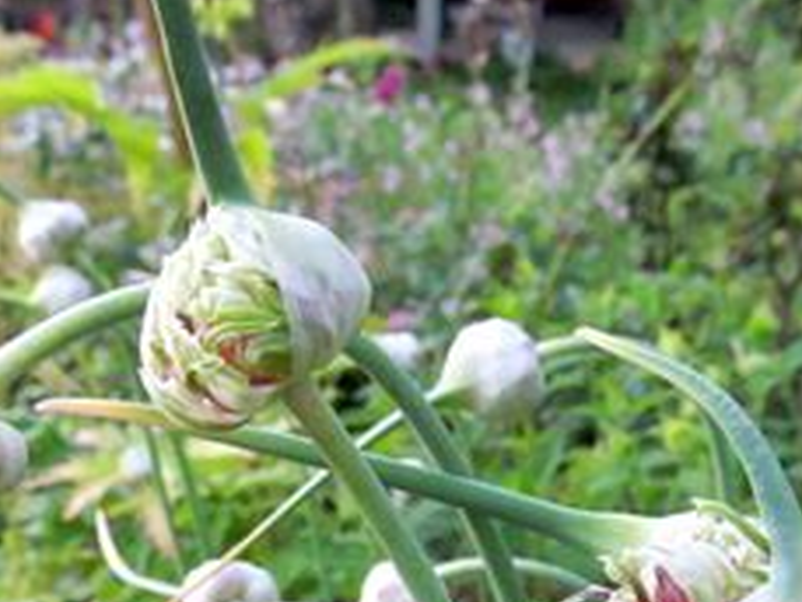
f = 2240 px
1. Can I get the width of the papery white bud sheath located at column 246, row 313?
40 mm.
